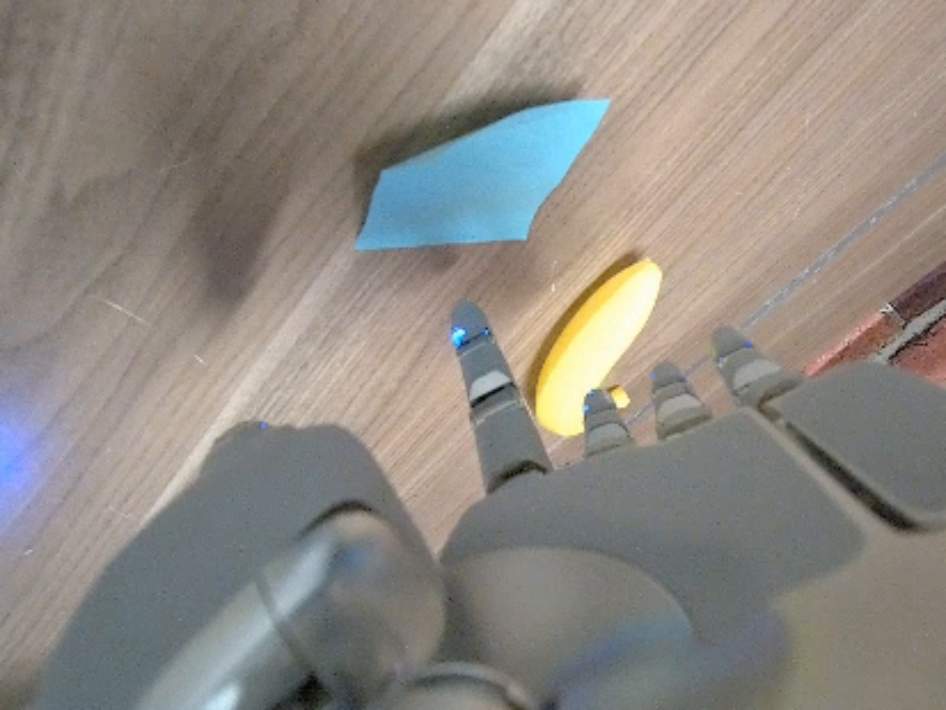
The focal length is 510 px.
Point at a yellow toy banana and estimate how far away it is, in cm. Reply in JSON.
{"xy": [598, 337], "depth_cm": 29.6}
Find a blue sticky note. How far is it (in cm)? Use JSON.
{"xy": [479, 177], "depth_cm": 19.4}
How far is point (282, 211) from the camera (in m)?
0.17
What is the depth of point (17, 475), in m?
0.20
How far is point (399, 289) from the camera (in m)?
0.23
